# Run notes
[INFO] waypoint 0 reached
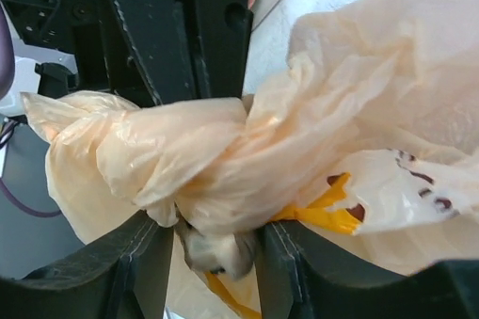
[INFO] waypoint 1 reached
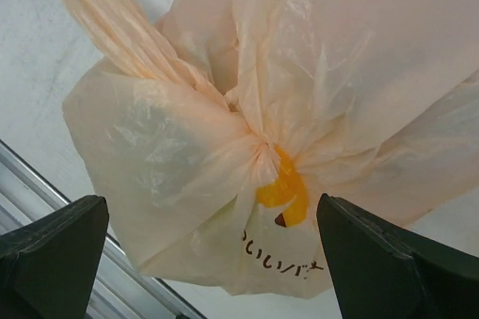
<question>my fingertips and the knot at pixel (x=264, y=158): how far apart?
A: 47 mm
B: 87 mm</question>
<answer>A: 47 mm</answer>
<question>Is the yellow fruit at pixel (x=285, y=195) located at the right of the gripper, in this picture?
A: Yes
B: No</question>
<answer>A: Yes</answer>
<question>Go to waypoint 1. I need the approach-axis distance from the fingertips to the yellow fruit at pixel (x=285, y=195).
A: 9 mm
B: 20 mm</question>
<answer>B: 20 mm</answer>
